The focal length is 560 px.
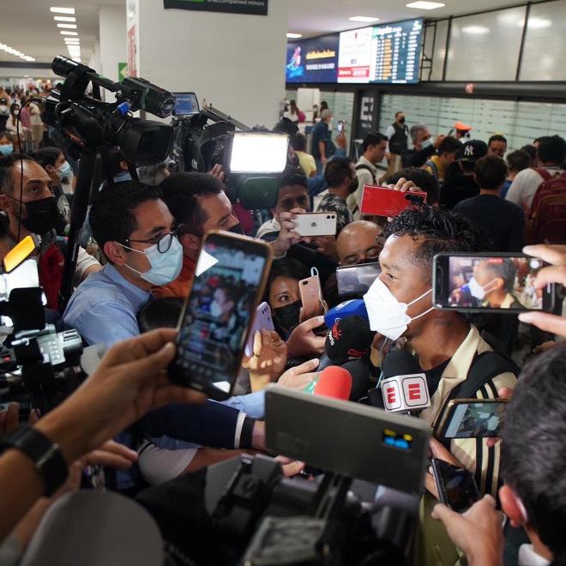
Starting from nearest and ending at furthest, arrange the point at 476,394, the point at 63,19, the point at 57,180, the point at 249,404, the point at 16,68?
the point at 476,394 < the point at 249,404 < the point at 57,180 < the point at 63,19 < the point at 16,68

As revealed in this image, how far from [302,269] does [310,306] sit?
0.22 m

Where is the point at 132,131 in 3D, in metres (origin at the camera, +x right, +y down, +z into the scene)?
(-0.52, -0.52, 1.94)

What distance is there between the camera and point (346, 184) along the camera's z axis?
13.5ft

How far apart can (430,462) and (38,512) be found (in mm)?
825

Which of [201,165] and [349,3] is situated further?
[349,3]

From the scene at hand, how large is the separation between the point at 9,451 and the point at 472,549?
76cm

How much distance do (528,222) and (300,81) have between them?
32.0 ft

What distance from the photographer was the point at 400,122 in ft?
27.0

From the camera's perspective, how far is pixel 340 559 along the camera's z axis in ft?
1.86

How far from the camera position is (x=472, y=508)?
104cm

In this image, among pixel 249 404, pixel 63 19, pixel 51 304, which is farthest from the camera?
pixel 63 19

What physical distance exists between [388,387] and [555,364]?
24.0 inches

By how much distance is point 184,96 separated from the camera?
3408 mm

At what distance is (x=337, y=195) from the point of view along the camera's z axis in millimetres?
3773

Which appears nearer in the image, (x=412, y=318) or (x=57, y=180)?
(x=412, y=318)

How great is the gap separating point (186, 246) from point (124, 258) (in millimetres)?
418

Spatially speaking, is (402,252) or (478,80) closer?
(402,252)

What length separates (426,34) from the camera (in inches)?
337

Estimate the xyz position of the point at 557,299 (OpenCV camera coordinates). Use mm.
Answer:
(580, 35, 1184)

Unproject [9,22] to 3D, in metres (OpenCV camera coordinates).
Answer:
(-5.18, -4.92, 10.59)

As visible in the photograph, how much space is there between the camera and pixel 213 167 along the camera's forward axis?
2.89m

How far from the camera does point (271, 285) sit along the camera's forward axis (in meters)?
2.28
